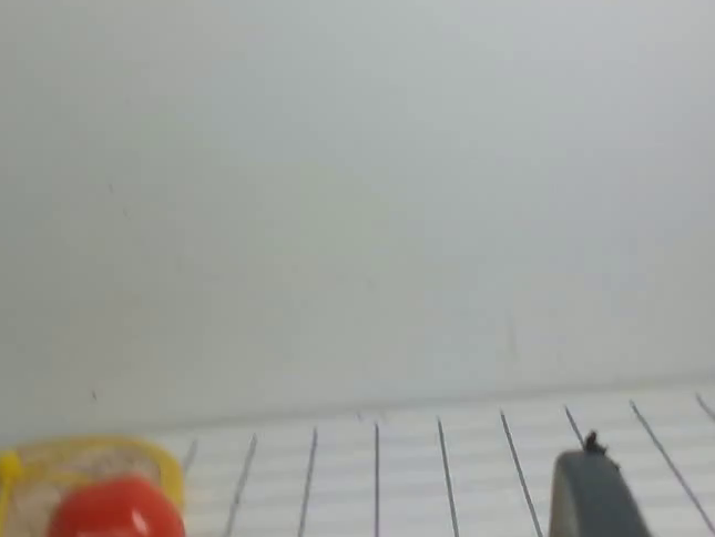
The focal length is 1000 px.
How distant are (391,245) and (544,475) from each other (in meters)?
0.205

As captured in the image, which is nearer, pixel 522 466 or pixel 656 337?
pixel 522 466

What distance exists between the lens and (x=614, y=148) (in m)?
0.744

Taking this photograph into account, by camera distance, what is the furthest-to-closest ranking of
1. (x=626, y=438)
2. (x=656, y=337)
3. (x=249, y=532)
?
(x=656, y=337) > (x=626, y=438) > (x=249, y=532)

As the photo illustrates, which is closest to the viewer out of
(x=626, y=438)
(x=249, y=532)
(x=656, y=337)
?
(x=249, y=532)

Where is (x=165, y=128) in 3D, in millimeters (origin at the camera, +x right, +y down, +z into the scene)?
(-142, -104, 737)

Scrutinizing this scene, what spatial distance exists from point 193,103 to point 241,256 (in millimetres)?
121

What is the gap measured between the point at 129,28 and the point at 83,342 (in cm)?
24.8

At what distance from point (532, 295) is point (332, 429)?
0.616 ft

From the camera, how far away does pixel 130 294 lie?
776 millimetres

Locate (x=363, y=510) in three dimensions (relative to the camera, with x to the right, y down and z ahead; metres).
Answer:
(0.004, 0.158, 0.654)

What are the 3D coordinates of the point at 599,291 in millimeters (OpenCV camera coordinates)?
(184, 17, 778)

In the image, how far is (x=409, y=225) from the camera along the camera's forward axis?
0.761 meters

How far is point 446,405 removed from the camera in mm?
805

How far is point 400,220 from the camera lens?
2.491 feet

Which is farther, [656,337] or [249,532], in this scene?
[656,337]

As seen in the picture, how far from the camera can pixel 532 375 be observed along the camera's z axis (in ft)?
2.622

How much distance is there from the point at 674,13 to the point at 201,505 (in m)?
0.473

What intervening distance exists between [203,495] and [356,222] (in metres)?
0.230

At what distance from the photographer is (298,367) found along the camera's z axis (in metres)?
0.795

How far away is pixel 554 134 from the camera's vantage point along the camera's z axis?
2.431ft

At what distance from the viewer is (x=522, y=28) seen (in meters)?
0.718

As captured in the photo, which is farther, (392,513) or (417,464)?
(417,464)
